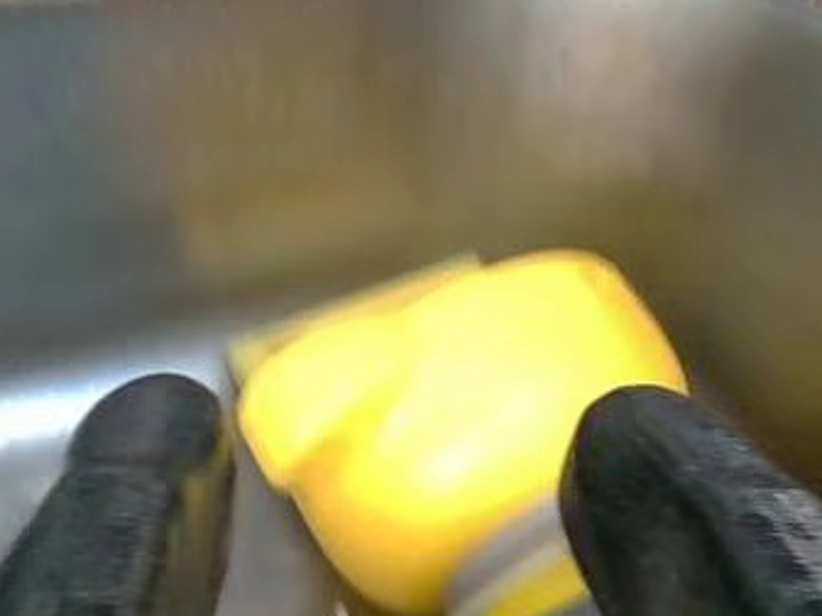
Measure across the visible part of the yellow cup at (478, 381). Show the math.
Physical span ~ 9.9 cm
Endpoints: (301, 514), (620, 275)
Span in pixels = sqrt((620 - 301)**2 + (514 - 275)**2) = 399 px
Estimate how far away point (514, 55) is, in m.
0.29
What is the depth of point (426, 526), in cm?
21.7
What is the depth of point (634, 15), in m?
0.28
